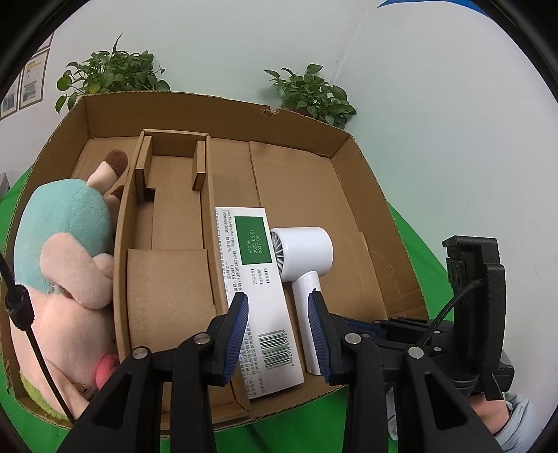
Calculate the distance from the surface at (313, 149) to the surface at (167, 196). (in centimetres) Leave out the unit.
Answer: 28.5
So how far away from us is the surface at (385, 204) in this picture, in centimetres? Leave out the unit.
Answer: 29.9
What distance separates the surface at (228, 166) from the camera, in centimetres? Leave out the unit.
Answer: 28.7
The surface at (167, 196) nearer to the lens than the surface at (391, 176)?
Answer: yes
